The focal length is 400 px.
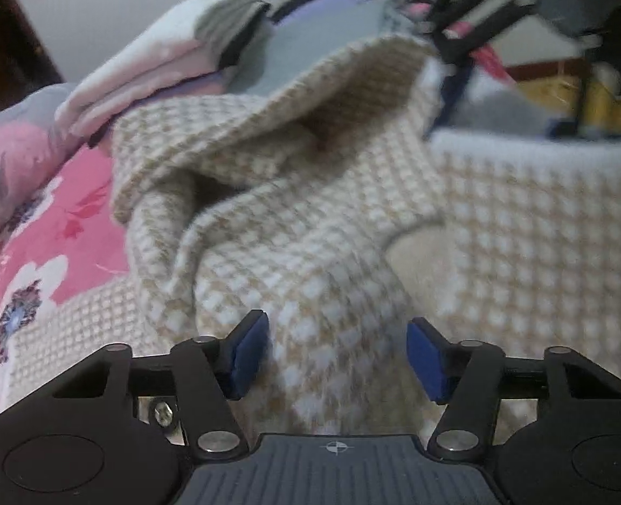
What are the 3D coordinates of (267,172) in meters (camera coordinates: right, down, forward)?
(-0.031, -0.055, 0.276)

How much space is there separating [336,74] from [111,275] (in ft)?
0.89

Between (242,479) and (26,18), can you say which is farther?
(26,18)

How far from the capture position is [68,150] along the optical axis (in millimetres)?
883

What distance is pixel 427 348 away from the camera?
12.0 cm

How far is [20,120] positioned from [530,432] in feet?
3.76

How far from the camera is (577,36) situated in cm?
16.0

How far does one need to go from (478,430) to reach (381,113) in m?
0.28

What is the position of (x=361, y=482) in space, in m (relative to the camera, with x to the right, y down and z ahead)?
(0.008, 0.038, 0.058)

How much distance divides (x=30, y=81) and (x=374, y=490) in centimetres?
266.3

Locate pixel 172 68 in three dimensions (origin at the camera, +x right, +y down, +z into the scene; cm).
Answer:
(-18.0, -23.1, 45.4)

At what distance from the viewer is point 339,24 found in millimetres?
420

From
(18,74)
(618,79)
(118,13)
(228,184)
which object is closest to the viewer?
(618,79)

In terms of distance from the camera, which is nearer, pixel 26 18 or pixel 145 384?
pixel 145 384

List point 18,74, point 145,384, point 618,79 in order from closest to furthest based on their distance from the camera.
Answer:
point 145,384, point 618,79, point 18,74

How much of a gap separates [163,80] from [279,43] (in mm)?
160

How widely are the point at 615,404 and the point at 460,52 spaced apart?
0.684 ft

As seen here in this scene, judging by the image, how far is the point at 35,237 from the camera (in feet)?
1.90

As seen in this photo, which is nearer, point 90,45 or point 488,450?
point 488,450

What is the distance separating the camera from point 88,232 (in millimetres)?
470

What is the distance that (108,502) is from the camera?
48 mm

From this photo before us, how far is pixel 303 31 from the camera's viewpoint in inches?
18.32

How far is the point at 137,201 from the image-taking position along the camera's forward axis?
0.26 m
